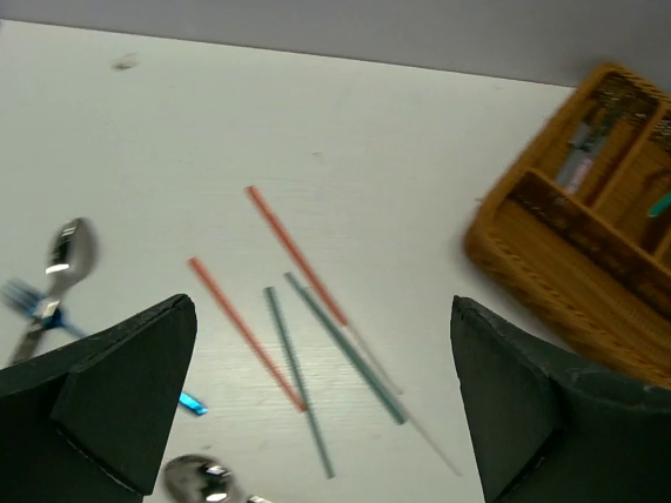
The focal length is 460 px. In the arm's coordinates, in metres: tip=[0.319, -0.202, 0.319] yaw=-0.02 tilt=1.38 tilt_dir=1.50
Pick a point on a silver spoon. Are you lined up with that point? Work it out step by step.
Silver spoon: pixel (201, 484)
Spot straight below the gripper: (258, 428)
Error right in the image ≈ -0.044 m
Error up in the image ≈ -0.046 m
Image right, in the arm's axes = (cos(yaw), sin(yaw)) = (cos(-0.02), sin(-0.02)) = (1.000, -0.020)
Image up, in the arm's axes = (-sin(yaw), cos(yaw)) = (0.020, 1.000)
Move = error right × image right + error up × image up = -0.044 × (1.000, -0.020) + (-0.046) × (0.020, 1.000) = (-0.045, -0.045) m
New position = tip + move = (0.319, -0.202) + (-0.045, -0.045) = (0.274, -0.247) m
Distance to move = √((-0.045)² + (-0.045)²) = 0.064 m
Lined up (within 0.02 m)? 0.064 ≥ 0.02, so no
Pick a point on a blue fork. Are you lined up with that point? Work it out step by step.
Blue fork: pixel (19, 295)
Spot straight below the gripper: (258, 428)
Error right in the image ≈ -0.232 m
Error up in the image ≈ 0.111 m
Image right, in the arm's axes = (cos(yaw), sin(yaw)) = (cos(-0.02), sin(-0.02)) = (1.000, -0.020)
Image up, in the arm's axes = (-sin(yaw), cos(yaw)) = (0.020, 1.000)
Move = error right × image right + error up × image up = -0.232 × (1.000, -0.020) + 0.111 × (0.020, 1.000) = (-0.230, 0.116) m
New position = tip + move = (0.319, -0.202) + (-0.230, 0.116) = (0.089, -0.086) m
Distance to move = √((-0.230)² + 0.116²) = 0.258 m
Lined up (within 0.02 m)? 0.258 ≥ 0.02, so no
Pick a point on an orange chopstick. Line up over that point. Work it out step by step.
Orange chopstick: pixel (196, 266)
Spot straight below the gripper: (258, 428)
Error right in the image ≈ -0.075 m
Error up in the image ≈ 0.156 m
Image right, in the arm's axes = (cos(yaw), sin(yaw)) = (cos(-0.02), sin(-0.02)) = (1.000, -0.020)
Image up, in the arm's axes = (-sin(yaw), cos(yaw)) = (0.020, 1.000)
Move = error right × image right + error up × image up = -0.075 × (1.000, -0.020) + 0.156 × (0.020, 1.000) = (-0.072, 0.158) m
New position = tip + move = (0.319, -0.202) + (-0.072, 0.158) = (0.247, -0.044) m
Distance to move = √((-0.072)² + 0.158²) = 0.174 m
Already lined up (within 0.02 m)? 0.174 ≥ 0.02, so no
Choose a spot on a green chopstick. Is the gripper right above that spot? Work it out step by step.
Green chopstick: pixel (382, 393)
Spot straight below the gripper: (258, 428)
Error right in the image ≈ 0.118 m
Error up in the image ≈ 0.036 m
Image right, in the arm's axes = (cos(yaw), sin(yaw)) = (cos(-0.02), sin(-0.02)) = (1.000, -0.020)
Image up, in the arm's axes = (-sin(yaw), cos(yaw)) = (0.020, 1.000)
Move = error right × image right + error up × image up = 0.118 × (1.000, -0.020) + 0.036 × (0.020, 1.000) = (0.119, 0.034) m
New position = tip + move = (0.319, -0.202) + (0.119, 0.034) = (0.438, -0.168) m
Distance to move = √(0.119² + 0.034²) = 0.124 m
Lined up (within 0.02 m)? 0.124 ≥ 0.02, so no
